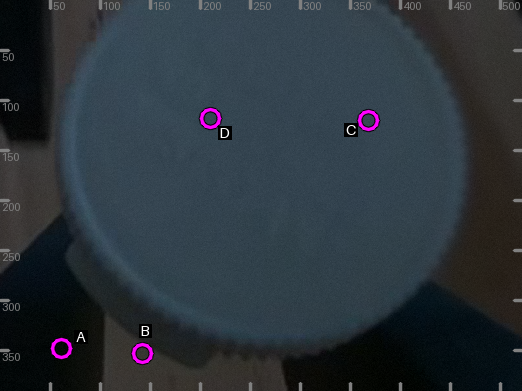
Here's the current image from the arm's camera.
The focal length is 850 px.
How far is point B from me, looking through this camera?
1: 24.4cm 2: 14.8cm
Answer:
1
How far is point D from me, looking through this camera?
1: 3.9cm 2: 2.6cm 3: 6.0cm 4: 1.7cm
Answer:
3
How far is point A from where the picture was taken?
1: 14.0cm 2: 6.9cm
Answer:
2
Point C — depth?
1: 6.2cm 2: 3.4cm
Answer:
1
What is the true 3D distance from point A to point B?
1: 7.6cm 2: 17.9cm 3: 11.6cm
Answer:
2
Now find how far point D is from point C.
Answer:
1.1cm
